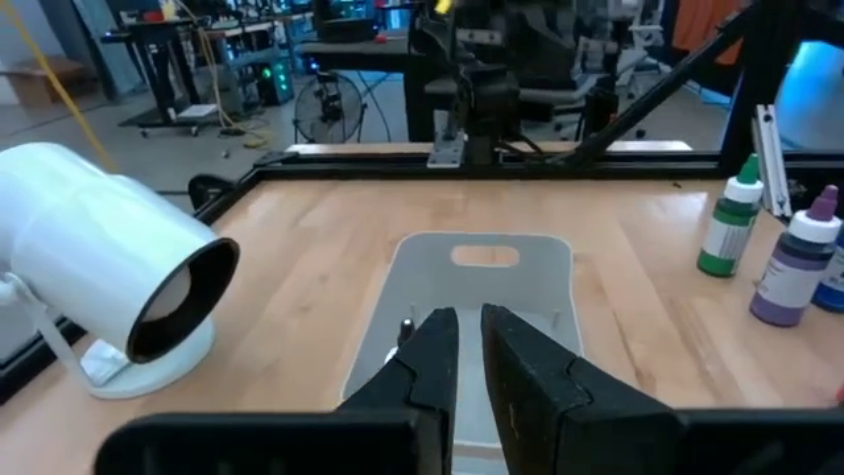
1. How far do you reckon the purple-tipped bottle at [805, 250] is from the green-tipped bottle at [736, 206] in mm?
73
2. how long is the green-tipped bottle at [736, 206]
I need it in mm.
119
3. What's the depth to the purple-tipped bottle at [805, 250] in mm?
325
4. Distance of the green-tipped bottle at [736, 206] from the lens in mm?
386
